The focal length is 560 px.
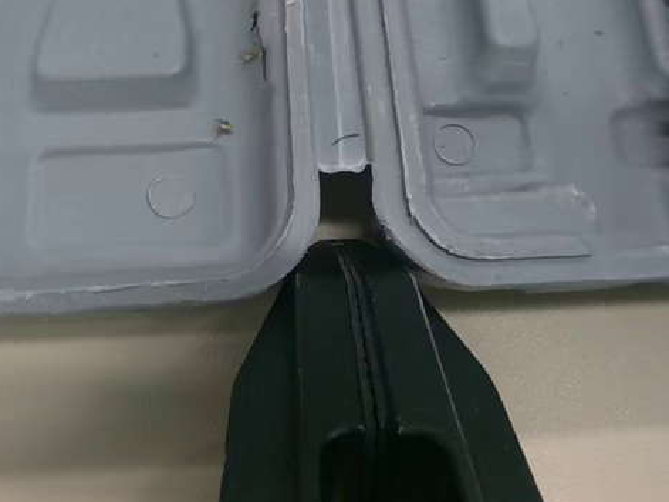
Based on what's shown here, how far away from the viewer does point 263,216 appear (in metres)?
0.088

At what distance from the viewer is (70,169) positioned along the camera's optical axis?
0.091m

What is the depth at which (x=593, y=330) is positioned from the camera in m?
0.101

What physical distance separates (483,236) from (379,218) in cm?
1.7

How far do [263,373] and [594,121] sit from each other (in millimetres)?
77

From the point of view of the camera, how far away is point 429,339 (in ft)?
0.225

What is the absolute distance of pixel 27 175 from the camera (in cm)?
9.0

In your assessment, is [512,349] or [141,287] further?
[512,349]

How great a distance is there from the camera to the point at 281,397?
0.205 feet

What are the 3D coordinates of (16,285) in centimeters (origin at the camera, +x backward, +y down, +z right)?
(-7.8, 0.5, -4.6)

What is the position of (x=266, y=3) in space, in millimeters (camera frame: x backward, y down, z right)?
(-89, -40, -11)

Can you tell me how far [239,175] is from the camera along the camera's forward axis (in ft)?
0.302

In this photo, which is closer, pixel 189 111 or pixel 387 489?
pixel 387 489

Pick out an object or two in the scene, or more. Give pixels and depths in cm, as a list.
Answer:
- hinge [344,152]: 8.2 cm

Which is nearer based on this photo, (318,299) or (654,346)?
(318,299)

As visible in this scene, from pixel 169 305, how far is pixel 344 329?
2.5 cm

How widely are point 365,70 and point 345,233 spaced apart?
2.6cm

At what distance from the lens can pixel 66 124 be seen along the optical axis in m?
0.092
